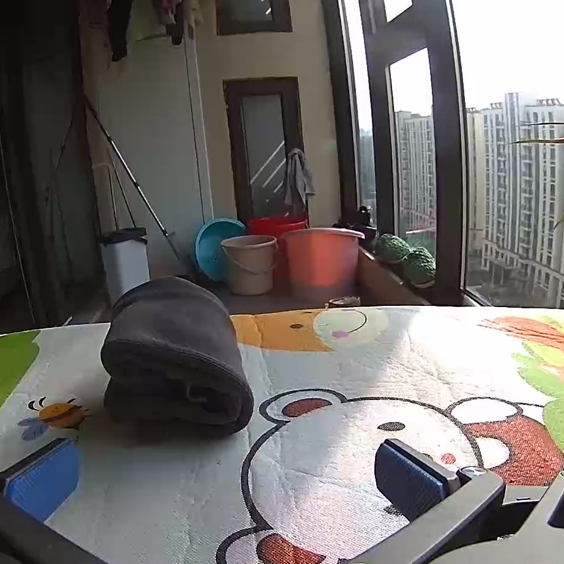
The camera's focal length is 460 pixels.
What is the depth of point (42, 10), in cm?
182.7
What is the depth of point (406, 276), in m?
1.648
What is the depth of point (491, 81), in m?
1.035
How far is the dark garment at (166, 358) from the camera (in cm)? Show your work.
Real size ≈ 10.6 cm
Opposite edges: (102, 364), (240, 353)
Size in the image = √((240 - 102)² + (364 - 353)²) = 138 px
Distance = focal length × real size / size in the image = 460 × 10.6 / 138 = 35.3 cm
